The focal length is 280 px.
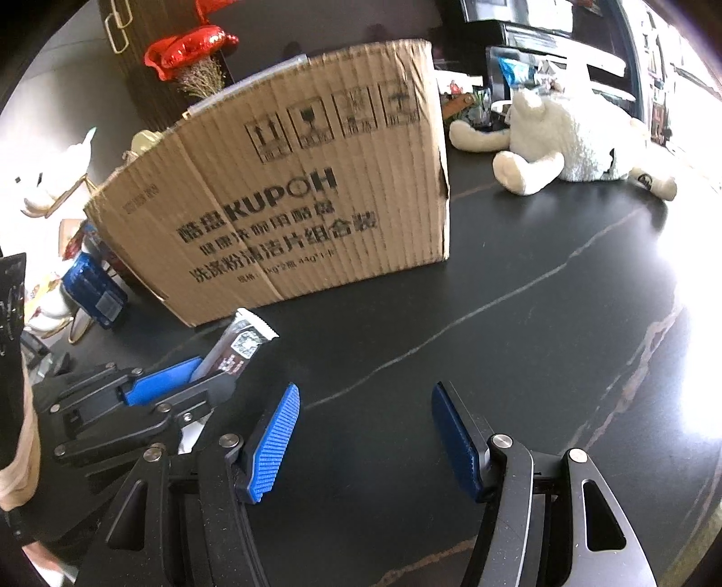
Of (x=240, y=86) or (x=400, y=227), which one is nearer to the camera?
(x=240, y=86)

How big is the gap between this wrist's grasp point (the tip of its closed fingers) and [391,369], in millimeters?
33

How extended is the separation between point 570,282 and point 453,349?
0.350 ft

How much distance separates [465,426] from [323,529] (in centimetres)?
9.8

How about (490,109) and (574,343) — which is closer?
(574,343)

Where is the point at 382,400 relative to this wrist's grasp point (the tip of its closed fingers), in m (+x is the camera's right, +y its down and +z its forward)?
(0.009, 0.013, 0.019)

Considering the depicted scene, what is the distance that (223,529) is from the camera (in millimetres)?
41

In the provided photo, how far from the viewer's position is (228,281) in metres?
0.181

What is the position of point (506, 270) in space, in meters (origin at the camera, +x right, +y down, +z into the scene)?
(0.102, -0.029, 0.182)

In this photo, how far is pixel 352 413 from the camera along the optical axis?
148 millimetres

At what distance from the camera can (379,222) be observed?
0.162 meters

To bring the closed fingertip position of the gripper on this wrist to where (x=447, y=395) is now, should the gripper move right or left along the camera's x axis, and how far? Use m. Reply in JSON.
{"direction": "right", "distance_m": 0.030}

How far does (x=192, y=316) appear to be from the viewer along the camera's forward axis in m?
0.206

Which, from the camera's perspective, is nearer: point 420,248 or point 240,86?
point 240,86

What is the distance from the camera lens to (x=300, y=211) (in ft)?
0.482

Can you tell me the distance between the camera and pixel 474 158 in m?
0.295

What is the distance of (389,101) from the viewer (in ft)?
0.335

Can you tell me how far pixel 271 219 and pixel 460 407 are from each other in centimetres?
13.6

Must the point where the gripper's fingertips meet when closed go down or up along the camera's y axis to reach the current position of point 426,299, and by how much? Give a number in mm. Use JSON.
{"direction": "up", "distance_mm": 44}

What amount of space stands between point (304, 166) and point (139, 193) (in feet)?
0.332

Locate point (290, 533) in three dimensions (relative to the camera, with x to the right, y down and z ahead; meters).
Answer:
(-0.040, 0.119, 0.110)

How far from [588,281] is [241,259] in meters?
0.249

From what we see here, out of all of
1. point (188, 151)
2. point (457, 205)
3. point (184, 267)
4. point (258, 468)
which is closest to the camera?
point (258, 468)

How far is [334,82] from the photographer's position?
92 mm

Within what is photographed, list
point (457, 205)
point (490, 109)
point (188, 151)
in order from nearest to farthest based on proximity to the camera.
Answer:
1. point (188, 151)
2. point (457, 205)
3. point (490, 109)

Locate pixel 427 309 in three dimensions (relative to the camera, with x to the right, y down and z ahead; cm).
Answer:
(4.0, -0.1, 17.8)

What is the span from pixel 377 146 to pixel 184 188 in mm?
107
